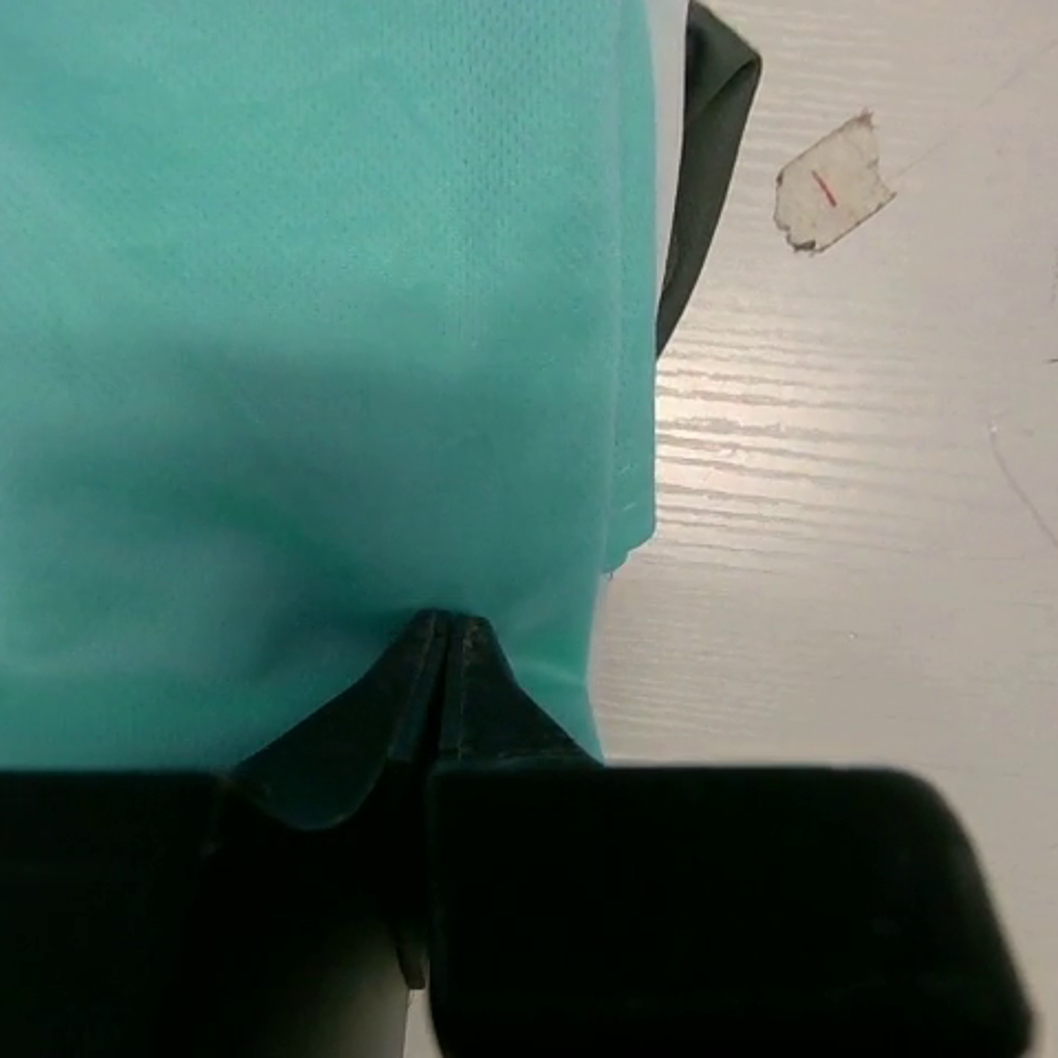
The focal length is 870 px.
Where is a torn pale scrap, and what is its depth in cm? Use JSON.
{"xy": [834, 181], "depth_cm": 19.3}
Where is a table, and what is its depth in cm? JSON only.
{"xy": [895, 554], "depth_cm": 20.2}
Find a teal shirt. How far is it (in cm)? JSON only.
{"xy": [192, 331], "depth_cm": 15.6}
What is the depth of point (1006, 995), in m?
0.032
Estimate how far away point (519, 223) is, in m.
0.149
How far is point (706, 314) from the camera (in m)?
0.195
